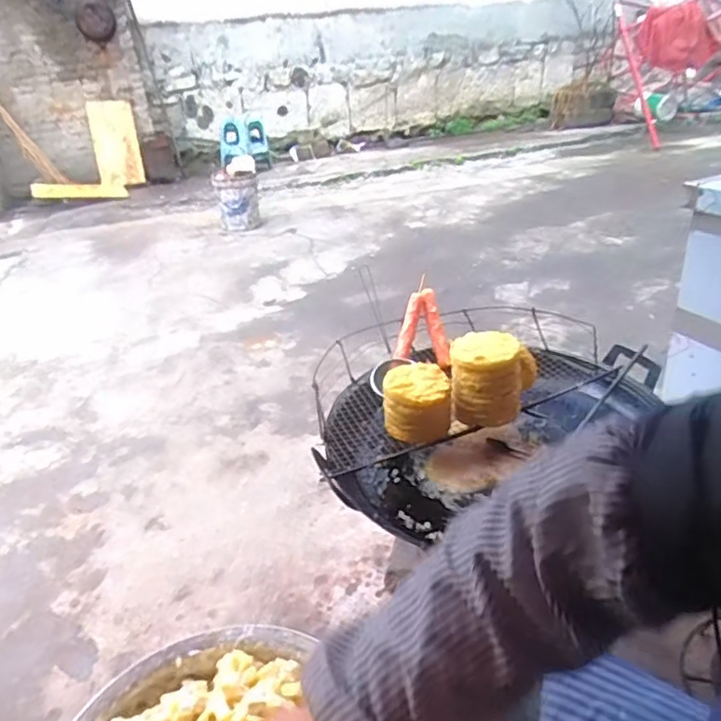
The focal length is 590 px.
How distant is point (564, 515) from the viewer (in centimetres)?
33.3

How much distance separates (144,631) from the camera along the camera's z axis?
4.399 feet

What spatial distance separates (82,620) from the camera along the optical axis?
1383 mm

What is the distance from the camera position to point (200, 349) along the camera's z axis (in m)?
2.72

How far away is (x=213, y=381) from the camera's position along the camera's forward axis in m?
2.39

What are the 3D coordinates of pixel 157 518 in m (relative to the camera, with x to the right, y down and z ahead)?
(-0.577, 0.450, 1.681)

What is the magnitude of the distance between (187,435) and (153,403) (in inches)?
12.53

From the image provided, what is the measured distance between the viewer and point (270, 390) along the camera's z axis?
2.32 meters

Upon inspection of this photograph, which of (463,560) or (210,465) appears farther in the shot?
(210,465)

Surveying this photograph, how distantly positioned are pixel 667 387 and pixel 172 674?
146.3cm

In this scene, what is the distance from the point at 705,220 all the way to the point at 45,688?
1.80 meters

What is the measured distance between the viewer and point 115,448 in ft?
6.62

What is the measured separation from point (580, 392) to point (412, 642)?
2.665 feet

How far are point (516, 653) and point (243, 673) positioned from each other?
0.998 ft

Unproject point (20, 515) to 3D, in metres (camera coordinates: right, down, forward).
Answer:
(-0.997, 0.454, 1.727)

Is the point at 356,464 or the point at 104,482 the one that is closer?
the point at 356,464

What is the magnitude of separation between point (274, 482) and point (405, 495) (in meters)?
0.95

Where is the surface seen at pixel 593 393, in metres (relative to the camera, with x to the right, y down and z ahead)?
(0.426, 0.060, 1.077)

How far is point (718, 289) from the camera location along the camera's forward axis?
1.41 meters

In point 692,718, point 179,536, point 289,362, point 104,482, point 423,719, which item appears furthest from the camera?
point 289,362

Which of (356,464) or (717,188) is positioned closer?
(356,464)

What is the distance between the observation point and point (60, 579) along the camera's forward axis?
59.19 inches

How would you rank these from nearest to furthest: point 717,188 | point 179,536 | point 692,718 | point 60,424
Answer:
point 692,718
point 717,188
point 179,536
point 60,424
